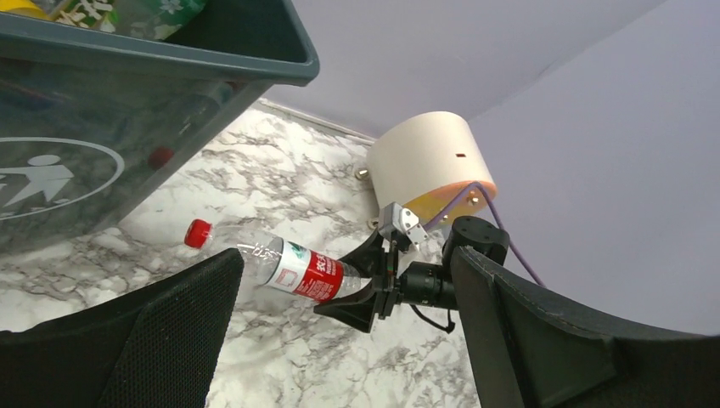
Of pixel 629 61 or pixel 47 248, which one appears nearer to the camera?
pixel 47 248

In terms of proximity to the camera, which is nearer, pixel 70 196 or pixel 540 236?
pixel 70 196

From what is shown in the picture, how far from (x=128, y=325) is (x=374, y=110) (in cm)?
84.0

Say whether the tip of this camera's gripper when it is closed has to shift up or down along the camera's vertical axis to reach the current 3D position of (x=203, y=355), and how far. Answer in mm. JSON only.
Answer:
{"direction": "down", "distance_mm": 27}

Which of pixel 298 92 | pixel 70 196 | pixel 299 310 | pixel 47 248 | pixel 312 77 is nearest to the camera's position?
pixel 312 77

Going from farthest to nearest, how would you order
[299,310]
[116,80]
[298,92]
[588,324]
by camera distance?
[298,92], [299,310], [116,80], [588,324]

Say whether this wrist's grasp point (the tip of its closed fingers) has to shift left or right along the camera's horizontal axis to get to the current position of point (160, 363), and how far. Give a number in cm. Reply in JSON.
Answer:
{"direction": "left", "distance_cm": 4.3}

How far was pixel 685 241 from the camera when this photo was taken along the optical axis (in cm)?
72.7

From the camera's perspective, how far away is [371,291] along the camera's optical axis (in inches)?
16.95

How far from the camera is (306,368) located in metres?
0.550

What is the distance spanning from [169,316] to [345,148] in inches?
31.27

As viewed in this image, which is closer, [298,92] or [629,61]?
[298,92]

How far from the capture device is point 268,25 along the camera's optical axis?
0.894 feet

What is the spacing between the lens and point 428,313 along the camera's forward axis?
0.836 m

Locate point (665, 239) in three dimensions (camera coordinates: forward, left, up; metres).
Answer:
(0.748, -0.620, -0.063)

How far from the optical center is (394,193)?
739 millimetres

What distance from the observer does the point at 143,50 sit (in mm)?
158

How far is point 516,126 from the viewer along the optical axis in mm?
971

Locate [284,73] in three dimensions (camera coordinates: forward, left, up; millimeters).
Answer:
(226, 48, 83)

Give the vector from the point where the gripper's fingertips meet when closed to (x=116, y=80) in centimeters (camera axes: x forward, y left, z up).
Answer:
(2.8, 11.3, 8.1)

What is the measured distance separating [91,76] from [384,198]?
630 mm

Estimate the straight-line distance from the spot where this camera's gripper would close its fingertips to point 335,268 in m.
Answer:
0.335

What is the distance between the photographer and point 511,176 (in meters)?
0.968

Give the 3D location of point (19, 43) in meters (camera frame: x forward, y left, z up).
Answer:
(0.128, 0.120, 0.058)

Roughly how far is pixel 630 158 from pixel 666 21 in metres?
0.295

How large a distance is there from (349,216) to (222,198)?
28.3 cm

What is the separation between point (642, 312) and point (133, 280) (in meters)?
0.926
